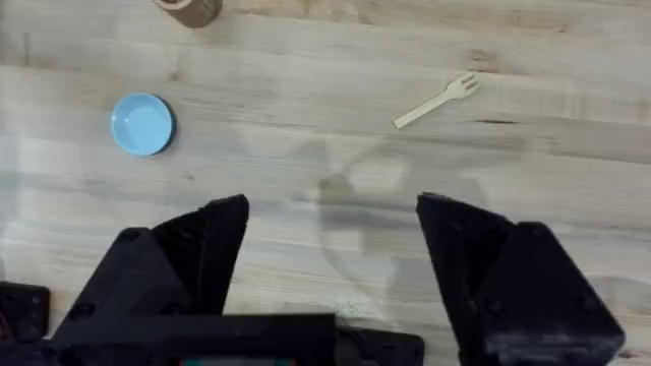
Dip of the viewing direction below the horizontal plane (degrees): 85
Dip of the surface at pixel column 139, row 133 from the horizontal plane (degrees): 2
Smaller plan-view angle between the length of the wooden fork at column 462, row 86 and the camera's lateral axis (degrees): 27
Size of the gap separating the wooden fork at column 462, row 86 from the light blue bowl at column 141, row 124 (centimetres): 28
